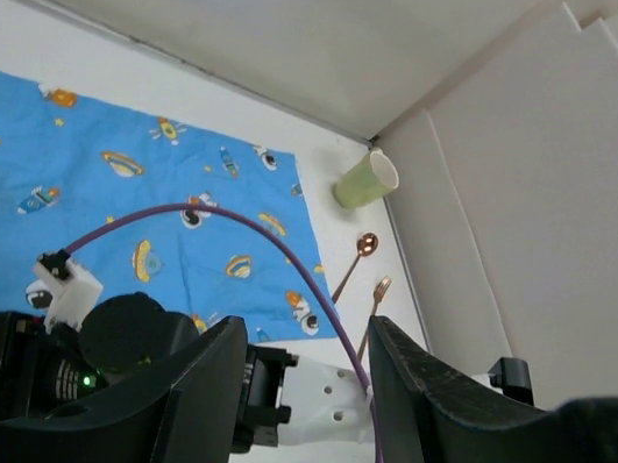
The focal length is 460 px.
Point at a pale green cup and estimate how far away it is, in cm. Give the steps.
Location: (371, 179)
Opposite edges: (342, 205), (390, 163)
Size in the image = sqrt((390 - 342)^2 + (205 - 163)^2) = 64 px
True size: about 12.5 cm
Depth = focal length * true size / size in the image = 460 * 12.5 / 64 = 89.8 cm
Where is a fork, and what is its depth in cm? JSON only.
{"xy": [382, 287], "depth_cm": 91.0}
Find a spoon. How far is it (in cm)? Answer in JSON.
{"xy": [367, 244], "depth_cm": 91.6}
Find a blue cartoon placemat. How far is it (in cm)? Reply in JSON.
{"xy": [48, 163], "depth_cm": 53.5}
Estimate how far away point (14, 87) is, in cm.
54.2
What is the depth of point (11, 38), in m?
0.563
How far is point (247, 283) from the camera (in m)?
0.677
